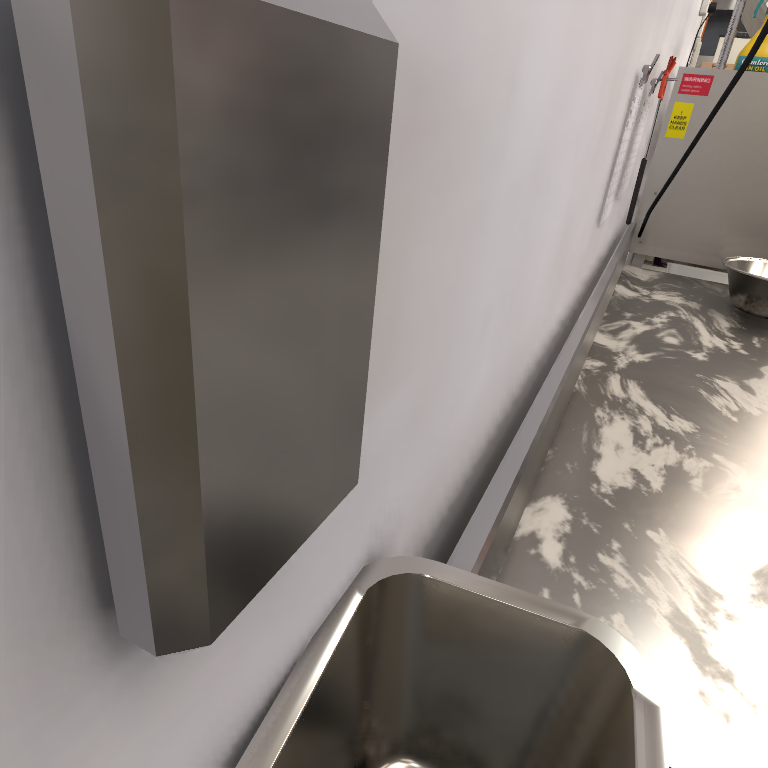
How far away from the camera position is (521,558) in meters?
0.60

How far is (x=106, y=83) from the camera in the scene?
68 mm

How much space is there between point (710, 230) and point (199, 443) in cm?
210.8

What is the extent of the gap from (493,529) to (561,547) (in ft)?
0.77

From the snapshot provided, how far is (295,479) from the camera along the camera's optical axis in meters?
0.13

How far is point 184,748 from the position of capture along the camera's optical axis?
170 mm

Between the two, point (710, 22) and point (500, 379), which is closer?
point (500, 379)

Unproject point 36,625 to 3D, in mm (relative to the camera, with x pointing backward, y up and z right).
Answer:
(-106, -46, -66)

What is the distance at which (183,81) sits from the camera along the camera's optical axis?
71mm

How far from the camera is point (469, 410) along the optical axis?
0.42m

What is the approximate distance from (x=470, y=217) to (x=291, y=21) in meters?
0.21

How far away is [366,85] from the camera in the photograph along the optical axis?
4.37 inches

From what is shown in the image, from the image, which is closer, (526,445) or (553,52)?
(553,52)

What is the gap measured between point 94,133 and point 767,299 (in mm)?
1732

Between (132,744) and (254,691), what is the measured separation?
66mm

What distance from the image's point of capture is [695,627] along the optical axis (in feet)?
1.76

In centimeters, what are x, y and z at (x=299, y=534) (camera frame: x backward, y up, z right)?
(-14.1, -3.8, -2.1)

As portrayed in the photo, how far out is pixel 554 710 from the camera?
0.28 meters

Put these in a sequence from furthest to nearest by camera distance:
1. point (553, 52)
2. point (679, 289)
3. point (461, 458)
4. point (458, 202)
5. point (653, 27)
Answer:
point (679, 289), point (653, 27), point (461, 458), point (553, 52), point (458, 202)

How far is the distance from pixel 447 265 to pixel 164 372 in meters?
0.20

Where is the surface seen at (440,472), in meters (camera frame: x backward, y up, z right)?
(-0.387, -0.061, 0.039)

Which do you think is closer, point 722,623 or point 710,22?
point 722,623

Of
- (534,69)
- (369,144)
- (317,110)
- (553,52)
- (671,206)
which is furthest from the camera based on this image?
(671,206)
